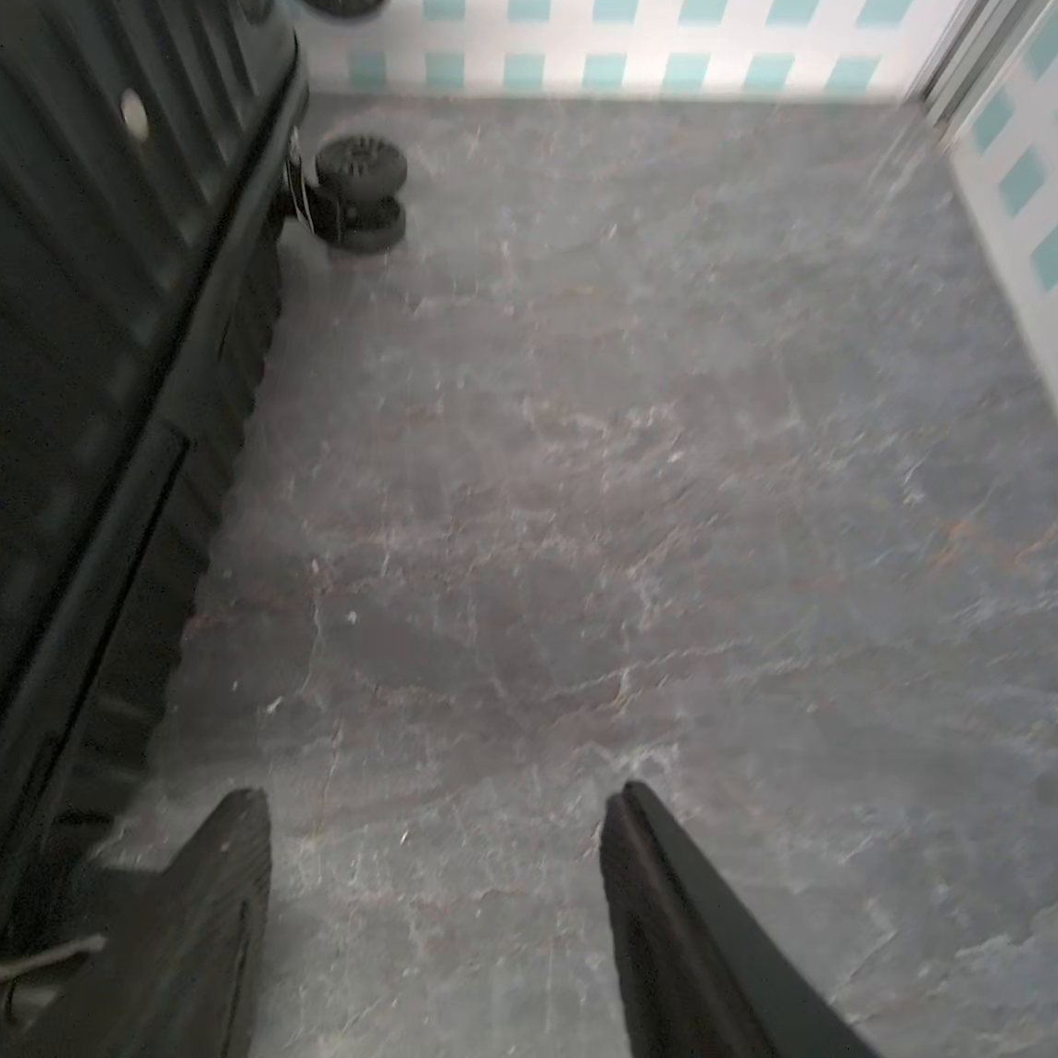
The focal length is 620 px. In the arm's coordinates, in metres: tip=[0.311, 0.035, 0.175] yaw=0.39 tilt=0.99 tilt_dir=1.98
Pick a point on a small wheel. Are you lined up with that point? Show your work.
Small wheel: at (361, 165)
Spot straight below the gripper: (452, 864)
Error right in the picture ≈ -0.054 m
Error up in the picture ≈ 0.336 m
Picture right, in the arm's axes = (cos(yaw), sin(yaw)) = (cos(0.39), sin(0.39)) = (0.925, 0.380)
Picture up, in the arm's axes = (-sin(yaw), cos(yaw)) = (-0.380, 0.925)
Move = error right · picture right + error up · picture up = -0.054 · (0.925, 0.380) + 0.336 · (-0.380, 0.925) = (-0.178, 0.290) m
New position = tip + move = (0.311, 0.035) + (-0.178, 0.290) = (0.133, 0.325) m
Length of the move = √((-0.178)² + 0.290²) = 0.340 m
Lined up (within 0.02 m)? 0.340 ≥ 0.02, so no
